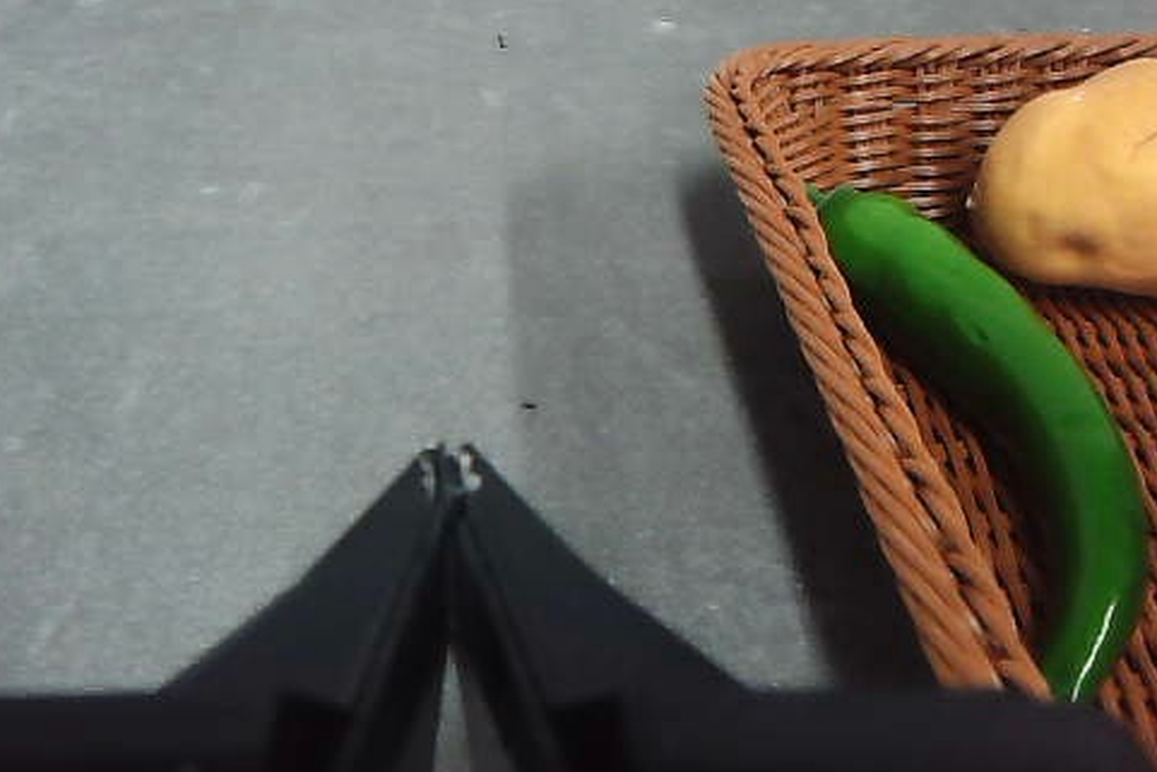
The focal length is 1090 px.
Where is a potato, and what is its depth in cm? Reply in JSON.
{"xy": [1105, 176], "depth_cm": 28.2}
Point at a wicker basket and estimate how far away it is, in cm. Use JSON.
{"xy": [816, 260], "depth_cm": 25.5}
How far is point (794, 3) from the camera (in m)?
0.52
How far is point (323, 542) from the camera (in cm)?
26.7
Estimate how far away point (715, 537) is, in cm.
26.4
